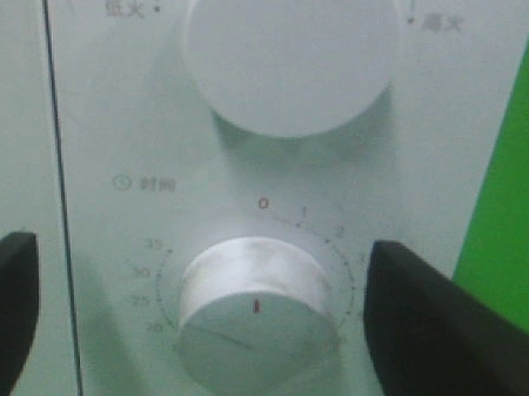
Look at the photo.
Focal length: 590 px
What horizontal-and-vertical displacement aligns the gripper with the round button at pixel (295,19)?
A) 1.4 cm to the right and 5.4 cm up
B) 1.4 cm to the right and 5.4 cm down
A)
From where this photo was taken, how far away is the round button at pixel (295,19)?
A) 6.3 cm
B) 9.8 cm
B)
